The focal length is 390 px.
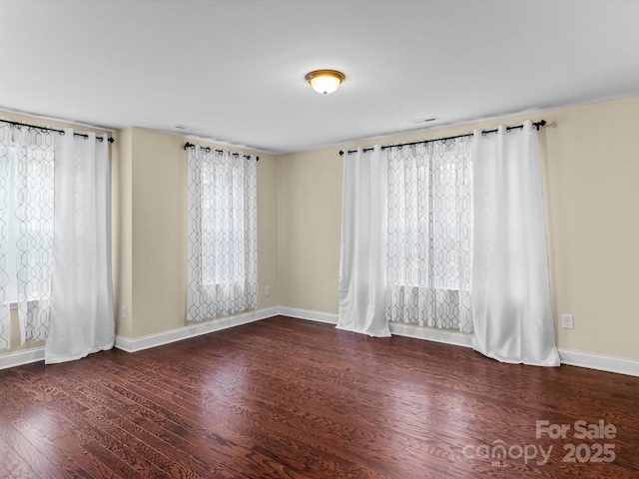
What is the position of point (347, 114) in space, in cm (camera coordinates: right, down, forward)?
(29, -127, 395)

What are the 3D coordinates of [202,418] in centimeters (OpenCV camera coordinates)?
(-81, 124, 270)

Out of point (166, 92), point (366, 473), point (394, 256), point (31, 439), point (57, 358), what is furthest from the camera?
point (394, 256)

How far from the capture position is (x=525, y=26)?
2.24m

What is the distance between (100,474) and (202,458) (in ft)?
1.72

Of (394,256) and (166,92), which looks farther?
(394,256)

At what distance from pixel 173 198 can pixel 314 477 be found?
11.8ft

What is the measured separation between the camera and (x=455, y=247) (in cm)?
435

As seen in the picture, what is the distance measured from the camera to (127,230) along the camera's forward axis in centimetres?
432

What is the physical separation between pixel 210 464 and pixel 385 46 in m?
2.70

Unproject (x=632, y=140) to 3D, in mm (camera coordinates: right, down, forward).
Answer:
(2782, -883, 3453)

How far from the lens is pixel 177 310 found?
471 cm

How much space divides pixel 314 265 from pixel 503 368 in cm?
287

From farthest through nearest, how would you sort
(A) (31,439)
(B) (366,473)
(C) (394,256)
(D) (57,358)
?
(C) (394,256)
(D) (57,358)
(A) (31,439)
(B) (366,473)

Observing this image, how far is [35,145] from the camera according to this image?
3816 mm

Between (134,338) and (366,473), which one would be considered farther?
(134,338)

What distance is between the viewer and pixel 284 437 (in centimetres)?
244

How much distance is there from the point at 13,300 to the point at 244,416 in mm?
2659

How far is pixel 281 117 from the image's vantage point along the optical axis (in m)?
4.00

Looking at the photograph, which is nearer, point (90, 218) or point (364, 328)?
point (90, 218)

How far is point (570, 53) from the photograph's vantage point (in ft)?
8.48

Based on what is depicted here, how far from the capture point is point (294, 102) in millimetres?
3537

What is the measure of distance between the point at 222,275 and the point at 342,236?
1.68m
